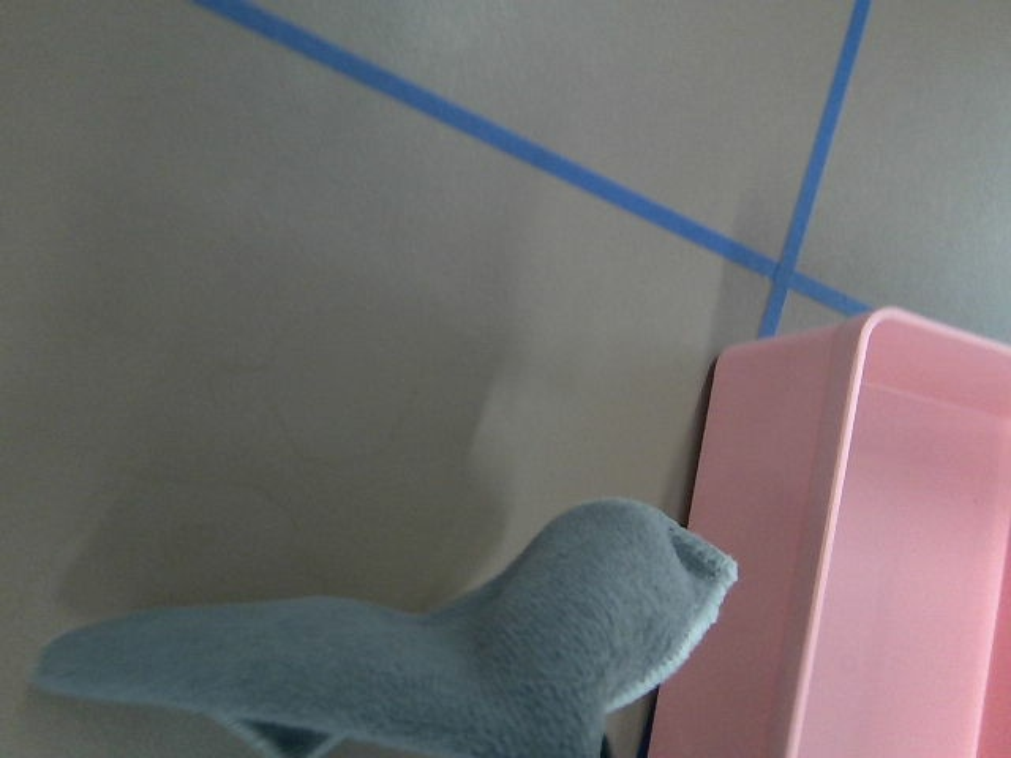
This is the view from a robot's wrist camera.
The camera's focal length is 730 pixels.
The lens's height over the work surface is 0.319 m.
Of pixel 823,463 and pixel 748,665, pixel 823,463 is higher.
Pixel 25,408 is 0.000 m above the work surface.
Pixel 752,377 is 0.034 m above the work surface.
